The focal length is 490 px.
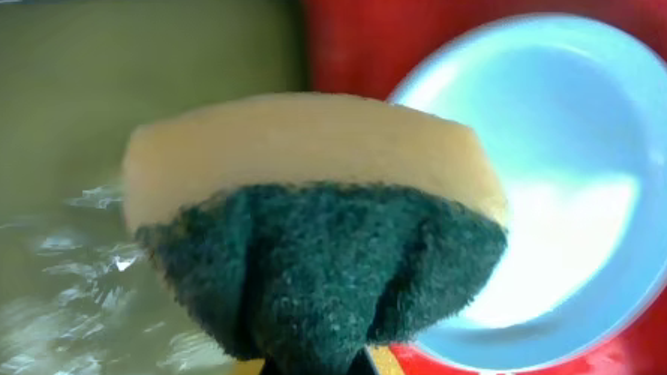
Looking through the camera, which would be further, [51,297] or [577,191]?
[577,191]

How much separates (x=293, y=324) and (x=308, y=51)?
0.175 metres

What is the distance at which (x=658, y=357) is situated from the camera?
316 millimetres

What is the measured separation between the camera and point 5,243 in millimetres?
220

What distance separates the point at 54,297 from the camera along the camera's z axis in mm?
230

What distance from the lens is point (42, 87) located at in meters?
0.206

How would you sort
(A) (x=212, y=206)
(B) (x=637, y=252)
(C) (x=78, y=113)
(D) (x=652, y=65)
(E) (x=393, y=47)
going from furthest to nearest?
(B) (x=637, y=252) > (D) (x=652, y=65) > (E) (x=393, y=47) > (C) (x=78, y=113) > (A) (x=212, y=206)

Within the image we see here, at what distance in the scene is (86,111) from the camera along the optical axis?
212 millimetres

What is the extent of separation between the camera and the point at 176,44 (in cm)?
21.2

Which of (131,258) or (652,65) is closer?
(131,258)

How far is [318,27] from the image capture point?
0.223 m

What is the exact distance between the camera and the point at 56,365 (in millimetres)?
239

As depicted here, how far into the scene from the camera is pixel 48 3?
19.8 cm

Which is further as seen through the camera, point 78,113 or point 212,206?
point 78,113

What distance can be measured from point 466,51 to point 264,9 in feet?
0.320

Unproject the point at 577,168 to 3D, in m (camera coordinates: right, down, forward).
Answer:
(0.136, -0.010, 0.273)

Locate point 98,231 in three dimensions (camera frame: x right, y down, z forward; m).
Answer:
(-0.111, 0.021, 0.226)

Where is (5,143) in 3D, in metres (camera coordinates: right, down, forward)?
(-0.144, -0.019, 0.209)

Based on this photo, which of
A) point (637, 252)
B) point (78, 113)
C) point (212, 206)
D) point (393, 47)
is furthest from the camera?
point (637, 252)

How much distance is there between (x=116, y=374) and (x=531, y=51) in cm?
26.6

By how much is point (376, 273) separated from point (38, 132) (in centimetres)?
19.9

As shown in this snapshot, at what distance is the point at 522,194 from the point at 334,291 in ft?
0.739

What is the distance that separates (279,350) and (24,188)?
0.644ft
